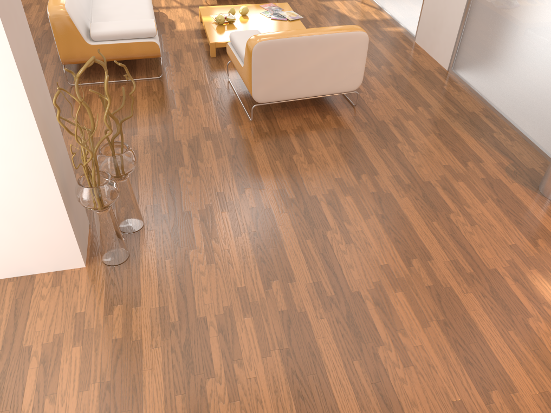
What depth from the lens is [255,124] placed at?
3724 mm

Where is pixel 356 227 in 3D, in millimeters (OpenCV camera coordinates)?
(487, 123, 2879)

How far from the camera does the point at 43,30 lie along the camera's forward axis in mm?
5029

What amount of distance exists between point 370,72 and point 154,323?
3180 mm

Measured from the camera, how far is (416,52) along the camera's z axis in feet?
16.0

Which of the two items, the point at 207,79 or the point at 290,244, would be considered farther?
the point at 207,79

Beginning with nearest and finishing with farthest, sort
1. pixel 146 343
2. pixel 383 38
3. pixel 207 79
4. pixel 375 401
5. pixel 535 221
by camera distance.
pixel 375 401
pixel 146 343
pixel 535 221
pixel 207 79
pixel 383 38

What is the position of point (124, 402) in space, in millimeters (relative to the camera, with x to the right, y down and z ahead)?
(-633, 827, 2018)

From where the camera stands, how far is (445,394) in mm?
2086

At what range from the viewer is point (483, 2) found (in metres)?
3.96

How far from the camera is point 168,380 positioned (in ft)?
6.88

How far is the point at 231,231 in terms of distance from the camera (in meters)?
2.82

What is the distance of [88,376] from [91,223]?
101cm

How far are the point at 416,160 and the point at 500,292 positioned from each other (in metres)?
1.20

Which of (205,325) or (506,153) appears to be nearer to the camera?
(205,325)

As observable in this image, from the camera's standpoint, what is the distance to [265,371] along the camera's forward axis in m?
2.15

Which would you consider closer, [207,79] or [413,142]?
[413,142]

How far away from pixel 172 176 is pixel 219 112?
0.89 metres

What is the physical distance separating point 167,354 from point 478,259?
69.1 inches

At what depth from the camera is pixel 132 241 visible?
108 inches

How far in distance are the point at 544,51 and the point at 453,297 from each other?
205 centimetres

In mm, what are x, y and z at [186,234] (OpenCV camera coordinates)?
(-517, 161, 2792)

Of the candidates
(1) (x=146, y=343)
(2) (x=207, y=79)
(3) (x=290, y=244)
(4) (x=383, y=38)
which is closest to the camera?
(1) (x=146, y=343)
